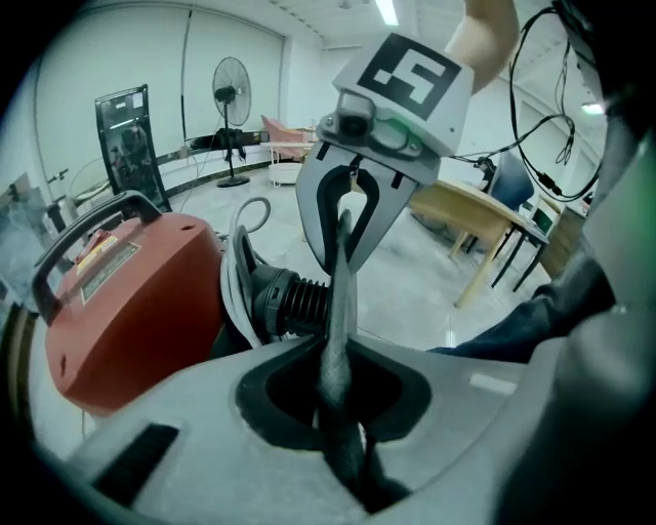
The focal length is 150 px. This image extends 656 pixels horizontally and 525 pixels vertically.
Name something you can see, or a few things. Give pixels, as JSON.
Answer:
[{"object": "bag", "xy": [338, 296]}]

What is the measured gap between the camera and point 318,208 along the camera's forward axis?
126 mm

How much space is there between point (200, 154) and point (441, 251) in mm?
2813

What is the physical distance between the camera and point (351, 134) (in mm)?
98

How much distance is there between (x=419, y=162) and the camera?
0.10 metres

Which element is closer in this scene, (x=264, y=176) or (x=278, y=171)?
(x=278, y=171)

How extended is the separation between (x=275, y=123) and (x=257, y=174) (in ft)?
3.33

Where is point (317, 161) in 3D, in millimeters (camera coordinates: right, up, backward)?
(-9, 80, -116)

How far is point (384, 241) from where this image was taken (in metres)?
0.95

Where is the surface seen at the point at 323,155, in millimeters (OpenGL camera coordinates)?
(-4, 87, -118)

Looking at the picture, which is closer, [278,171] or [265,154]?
[278,171]

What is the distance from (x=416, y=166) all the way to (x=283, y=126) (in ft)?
10.84

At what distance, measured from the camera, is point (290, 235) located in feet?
2.93

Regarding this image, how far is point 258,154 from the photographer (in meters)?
2.24

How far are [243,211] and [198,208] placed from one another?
0.50 m

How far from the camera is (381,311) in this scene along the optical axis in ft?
1.90

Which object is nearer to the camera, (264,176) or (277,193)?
(277,193)

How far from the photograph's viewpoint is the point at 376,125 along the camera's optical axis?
3.63 inches
